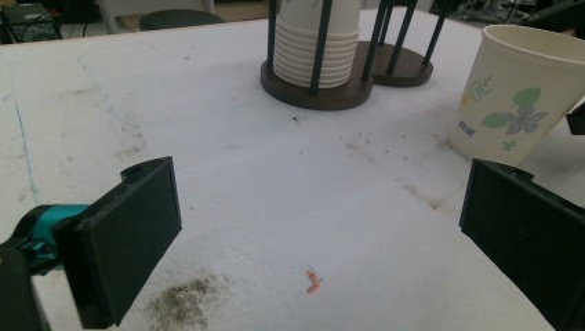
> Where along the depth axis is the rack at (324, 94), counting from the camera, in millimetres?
Roughly 254 millimetres.
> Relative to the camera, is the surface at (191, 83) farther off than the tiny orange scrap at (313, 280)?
Yes.
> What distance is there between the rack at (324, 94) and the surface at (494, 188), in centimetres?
Roughly 18.6 centimetres.
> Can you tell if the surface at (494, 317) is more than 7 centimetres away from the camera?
Yes.
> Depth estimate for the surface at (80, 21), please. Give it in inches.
Roughly 76.9 inches.
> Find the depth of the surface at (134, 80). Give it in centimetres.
Roughly 26.4 centimetres.
